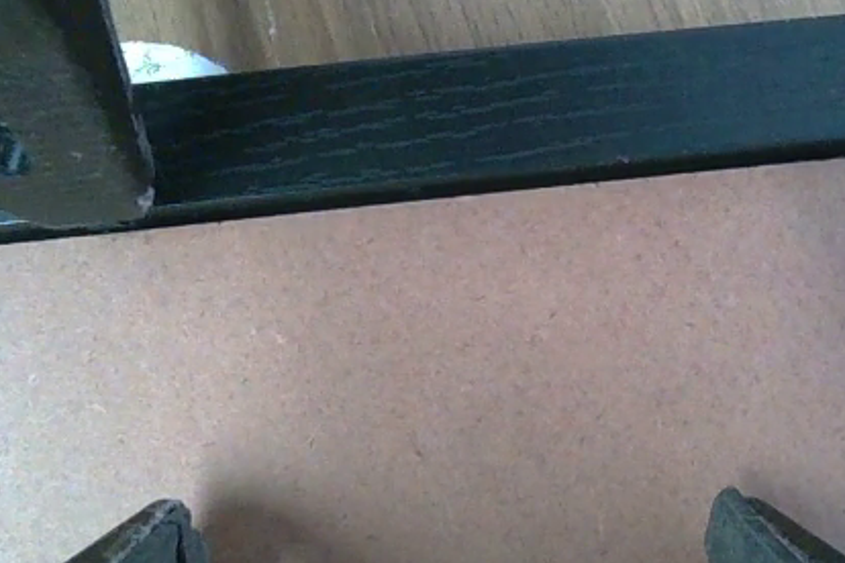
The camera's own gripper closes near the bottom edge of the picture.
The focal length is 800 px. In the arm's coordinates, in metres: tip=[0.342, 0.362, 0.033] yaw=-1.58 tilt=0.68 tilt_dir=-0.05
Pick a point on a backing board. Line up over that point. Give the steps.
Backing board: pixel (474, 372)
Going straight down, the gripper lands at: (459, 544)
Offset right in the image ≈ 0.003 m
Offset up in the image ≈ 0.022 m
Image right, in the arm's axes = (cos(yaw), sin(yaw)) = (cos(-1.58), sin(-1.58)) = (-0.009, -1.000)
Image up, in the arm's axes = (-sin(yaw), cos(yaw)) = (1.000, -0.009)
Move = offset right × image right + offset up × image up = 0.003 × (-0.009, -1.000) + 0.022 × (1.000, -0.009) = (0.022, -0.003) m
New position = tip + move = (0.342, 0.362) + (0.022, -0.003) = (0.364, 0.359) m
Distance to move = √(0.022² + (-0.003)²) = 0.022 m
Lined up to begin with (within 0.02 m)? 0.022 ≥ 0.02, so no
